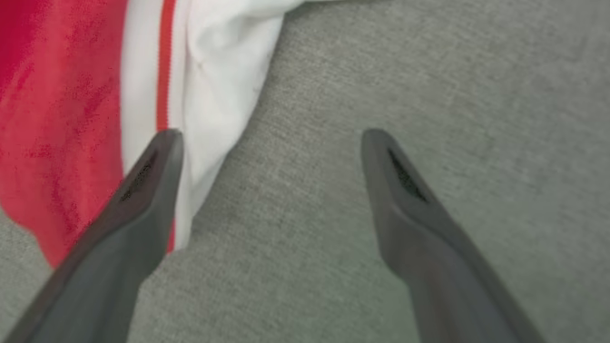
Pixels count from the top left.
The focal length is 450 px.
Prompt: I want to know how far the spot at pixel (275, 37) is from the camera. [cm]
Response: 12.9 cm

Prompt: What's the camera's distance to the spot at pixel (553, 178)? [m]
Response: 0.144 m

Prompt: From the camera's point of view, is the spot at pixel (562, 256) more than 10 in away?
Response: no

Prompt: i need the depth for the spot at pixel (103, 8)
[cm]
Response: 10.7 cm

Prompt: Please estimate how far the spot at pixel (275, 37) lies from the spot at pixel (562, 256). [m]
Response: 0.111 m

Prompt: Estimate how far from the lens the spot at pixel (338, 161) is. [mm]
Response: 140 mm

